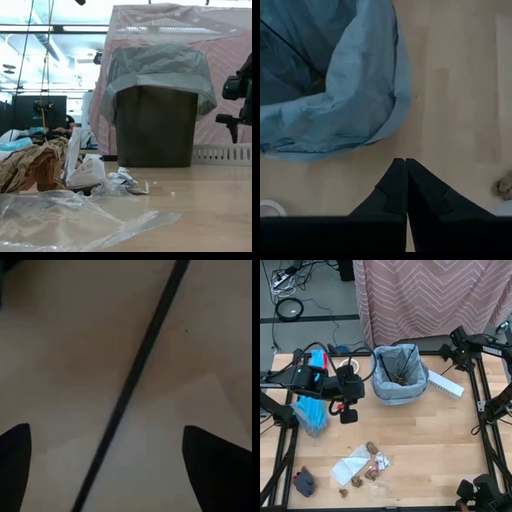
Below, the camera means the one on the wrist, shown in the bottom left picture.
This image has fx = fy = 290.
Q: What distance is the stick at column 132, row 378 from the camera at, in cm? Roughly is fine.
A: 13cm
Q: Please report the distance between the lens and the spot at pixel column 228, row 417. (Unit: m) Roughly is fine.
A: 0.14m
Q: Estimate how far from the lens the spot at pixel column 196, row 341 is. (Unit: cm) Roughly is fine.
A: 13cm
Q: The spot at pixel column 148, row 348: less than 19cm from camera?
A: Yes
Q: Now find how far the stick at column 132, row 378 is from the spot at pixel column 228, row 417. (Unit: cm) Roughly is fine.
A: 5cm
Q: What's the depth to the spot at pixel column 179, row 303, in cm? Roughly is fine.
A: 12cm
